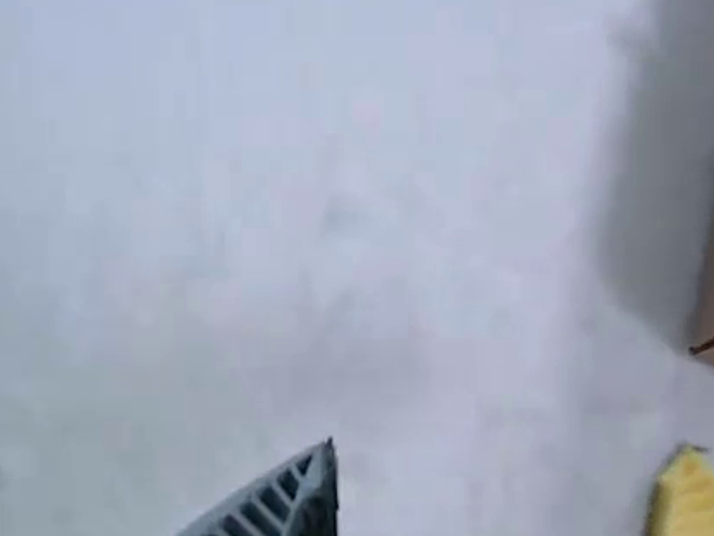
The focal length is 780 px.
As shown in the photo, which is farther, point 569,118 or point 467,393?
point 569,118

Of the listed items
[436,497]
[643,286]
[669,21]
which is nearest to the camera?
[436,497]

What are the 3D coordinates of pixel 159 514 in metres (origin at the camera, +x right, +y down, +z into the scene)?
(-0.044, 0.055, 0.172)

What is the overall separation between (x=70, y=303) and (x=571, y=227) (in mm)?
130

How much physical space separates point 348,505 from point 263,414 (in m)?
0.029

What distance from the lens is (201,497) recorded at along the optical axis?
174 mm

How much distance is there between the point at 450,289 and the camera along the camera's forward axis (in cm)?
20.0

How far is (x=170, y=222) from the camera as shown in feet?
0.653

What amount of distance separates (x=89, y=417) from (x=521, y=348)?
0.105 metres

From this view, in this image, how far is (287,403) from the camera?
7.26 inches

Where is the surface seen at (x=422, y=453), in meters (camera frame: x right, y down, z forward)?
(0.016, 0.044, 0.183)

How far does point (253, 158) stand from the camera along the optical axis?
20.8 cm

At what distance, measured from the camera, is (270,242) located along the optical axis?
200mm

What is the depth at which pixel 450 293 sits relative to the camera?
0.654 feet

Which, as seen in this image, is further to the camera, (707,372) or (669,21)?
(669,21)

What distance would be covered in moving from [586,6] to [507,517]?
155mm

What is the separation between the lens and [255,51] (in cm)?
22.1

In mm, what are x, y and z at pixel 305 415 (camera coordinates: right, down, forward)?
(-12, 35, 184)

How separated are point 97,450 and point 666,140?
17.3cm

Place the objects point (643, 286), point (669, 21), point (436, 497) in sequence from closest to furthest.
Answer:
point (436, 497), point (643, 286), point (669, 21)

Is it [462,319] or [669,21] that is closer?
[462,319]

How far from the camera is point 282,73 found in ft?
0.719

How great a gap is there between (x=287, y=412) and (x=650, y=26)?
0.161 metres
